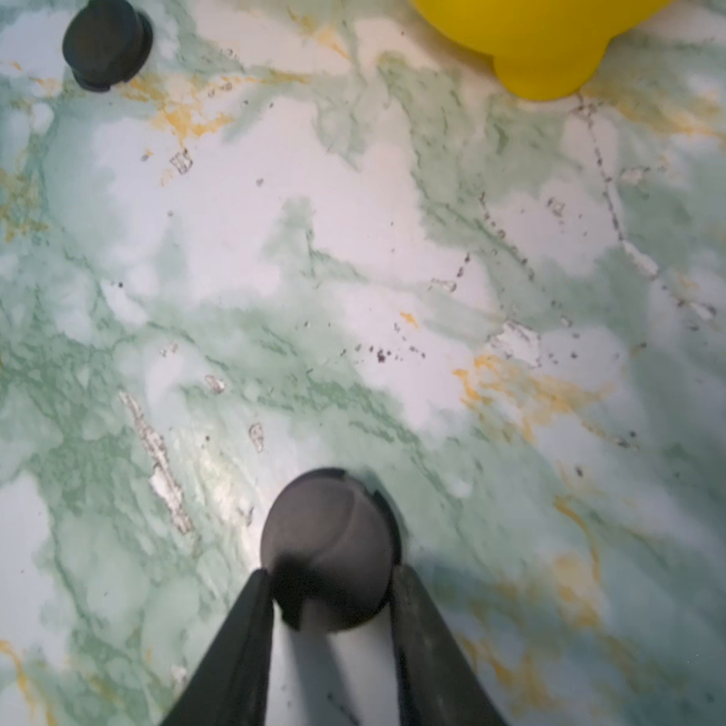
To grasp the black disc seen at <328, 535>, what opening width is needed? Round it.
Around 0.03 meters.
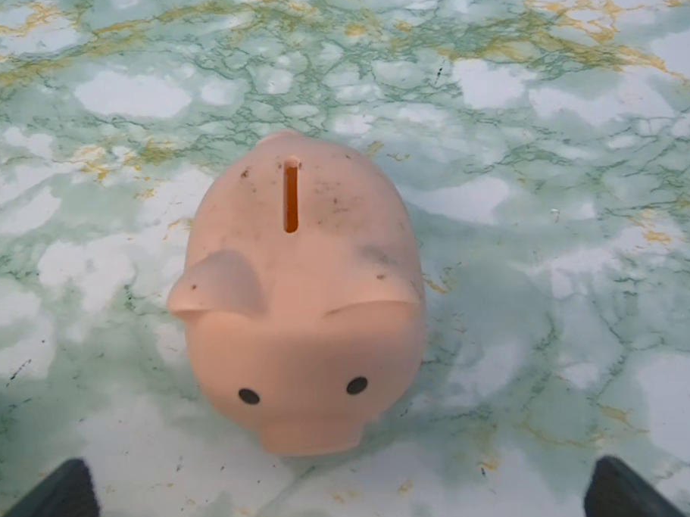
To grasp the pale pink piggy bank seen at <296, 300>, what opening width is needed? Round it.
Around 0.10 meters.
